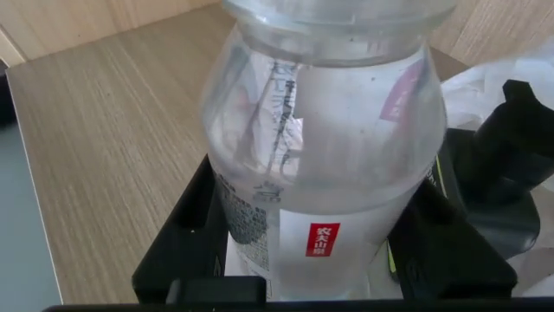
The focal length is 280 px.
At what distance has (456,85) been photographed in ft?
0.74

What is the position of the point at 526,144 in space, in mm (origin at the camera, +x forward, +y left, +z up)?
(116, -105, 4)

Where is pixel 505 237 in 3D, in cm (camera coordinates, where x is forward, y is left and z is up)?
(12.8, -10.7, -3.9)

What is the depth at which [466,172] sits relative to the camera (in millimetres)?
141

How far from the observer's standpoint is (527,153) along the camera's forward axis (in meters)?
0.11

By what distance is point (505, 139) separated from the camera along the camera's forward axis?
12.0 centimetres

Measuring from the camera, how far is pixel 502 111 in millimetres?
127

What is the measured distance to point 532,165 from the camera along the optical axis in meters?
0.12

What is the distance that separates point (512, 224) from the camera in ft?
0.42

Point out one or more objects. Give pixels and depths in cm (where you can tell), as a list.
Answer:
- shopping bag (511, 74)
- dark bottle (511, 173): 12.3 cm
- water bottle (329, 148)

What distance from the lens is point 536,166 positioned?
4.54 inches
